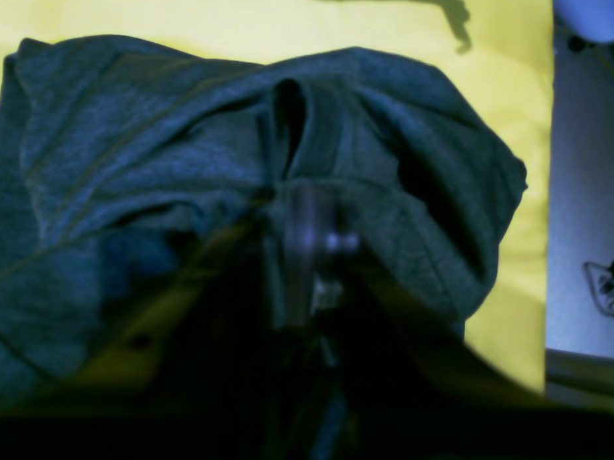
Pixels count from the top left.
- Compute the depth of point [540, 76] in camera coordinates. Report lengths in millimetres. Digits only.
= 278
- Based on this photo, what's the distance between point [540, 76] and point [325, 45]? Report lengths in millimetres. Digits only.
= 180
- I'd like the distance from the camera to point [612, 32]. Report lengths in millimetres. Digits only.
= 964
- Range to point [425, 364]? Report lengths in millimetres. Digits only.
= 62
